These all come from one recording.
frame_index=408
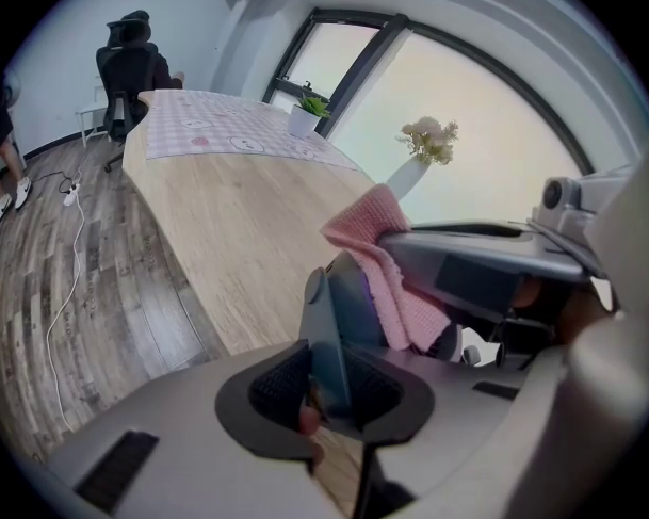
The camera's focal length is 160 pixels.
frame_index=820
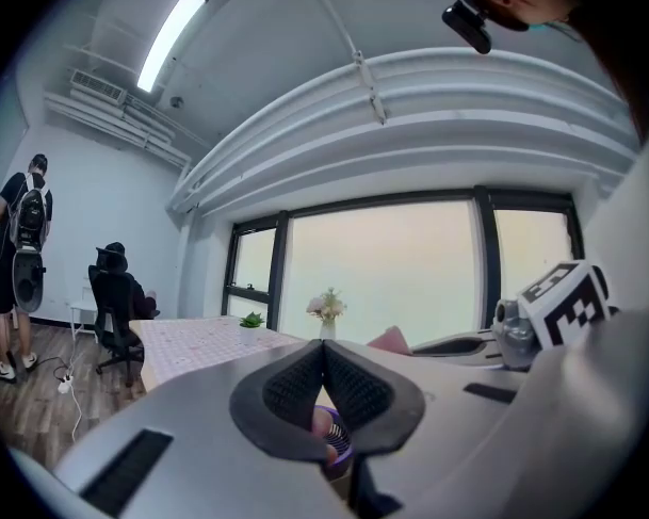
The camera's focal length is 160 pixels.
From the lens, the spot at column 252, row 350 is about 26.4 inches away.
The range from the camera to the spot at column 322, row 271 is 54.2 inches.
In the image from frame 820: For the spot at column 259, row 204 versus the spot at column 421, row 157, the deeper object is the spot at column 259, row 204.
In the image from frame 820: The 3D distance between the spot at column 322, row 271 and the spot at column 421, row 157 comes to 43.3 inches.
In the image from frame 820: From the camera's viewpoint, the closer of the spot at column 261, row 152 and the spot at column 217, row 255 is the spot at column 261, row 152.
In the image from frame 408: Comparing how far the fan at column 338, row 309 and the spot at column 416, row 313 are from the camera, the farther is the fan at column 338, row 309.
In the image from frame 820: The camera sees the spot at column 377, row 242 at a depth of 46.4 inches.
